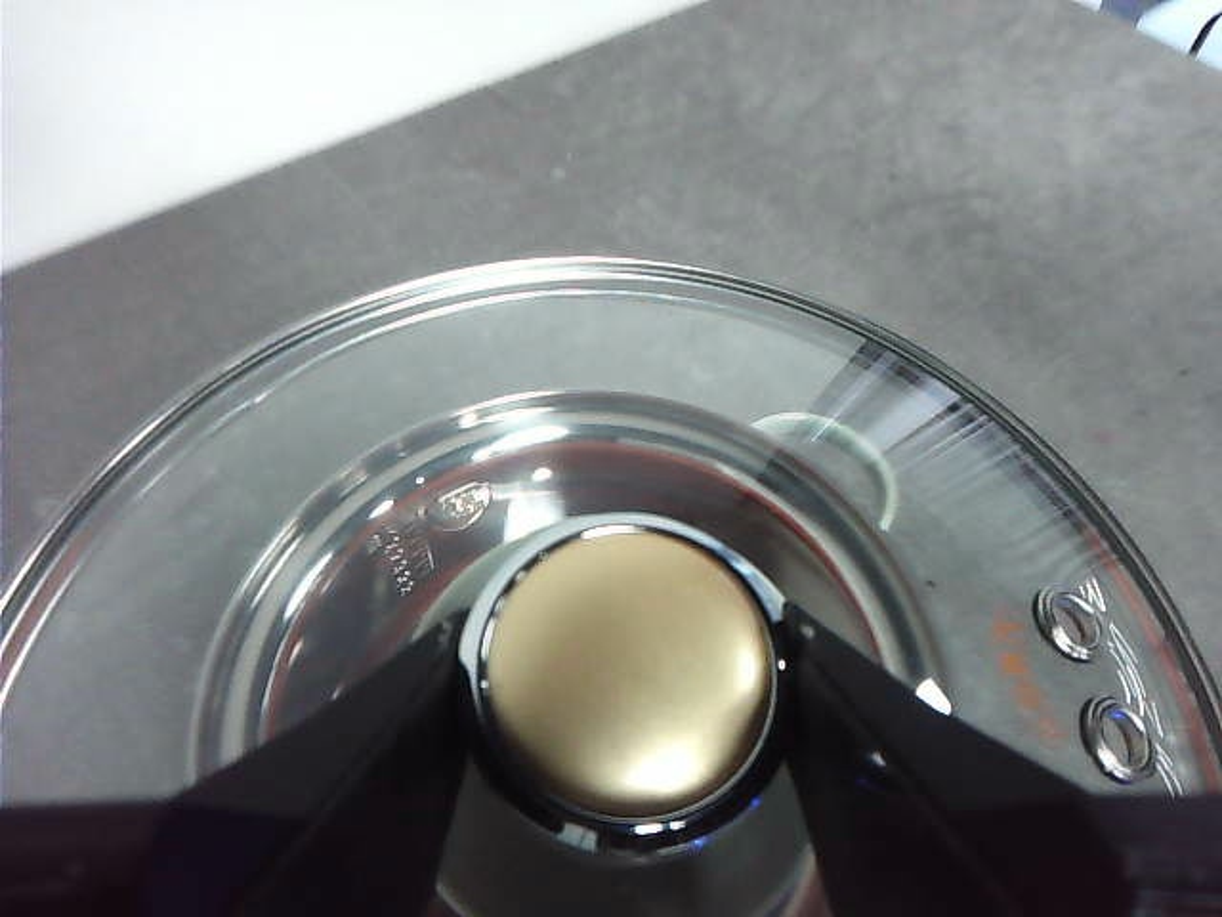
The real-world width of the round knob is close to 37 millimetres.
